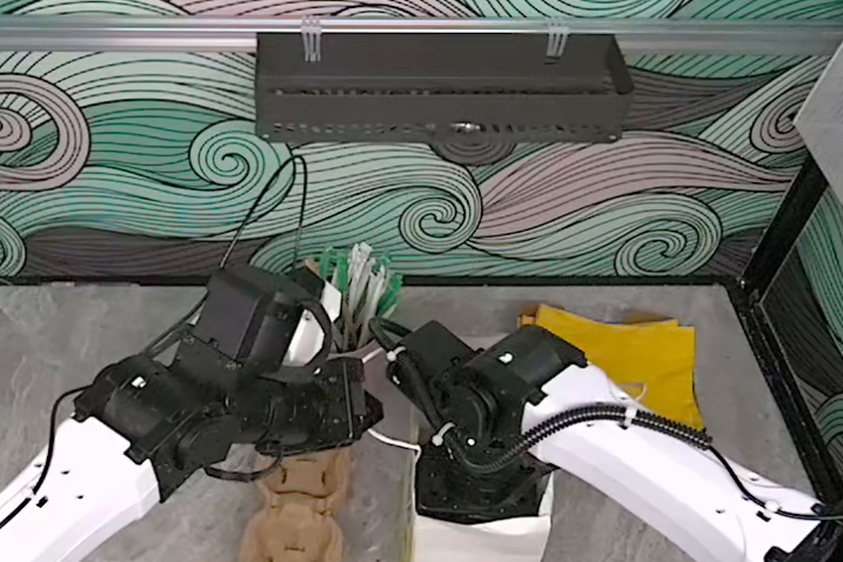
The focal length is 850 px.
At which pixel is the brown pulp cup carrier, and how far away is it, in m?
(289, 561), 0.928 m
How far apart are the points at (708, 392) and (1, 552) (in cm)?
94.5
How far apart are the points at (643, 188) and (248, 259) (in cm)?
55.7
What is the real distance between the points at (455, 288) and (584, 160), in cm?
25.1
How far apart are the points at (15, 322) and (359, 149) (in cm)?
53.0
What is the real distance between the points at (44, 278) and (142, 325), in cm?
19.3
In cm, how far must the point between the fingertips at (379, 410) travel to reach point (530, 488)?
14.2
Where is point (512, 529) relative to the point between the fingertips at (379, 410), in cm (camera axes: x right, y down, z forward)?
10.4, 9.3, -4.8
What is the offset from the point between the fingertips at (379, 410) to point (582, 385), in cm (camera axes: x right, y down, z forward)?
12.5, -2.9, -16.3
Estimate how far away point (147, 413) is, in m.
0.519
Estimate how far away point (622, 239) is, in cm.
122.7
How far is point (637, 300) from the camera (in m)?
1.220
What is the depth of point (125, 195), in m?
1.177
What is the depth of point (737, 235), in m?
1.212
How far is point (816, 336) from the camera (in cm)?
113.9
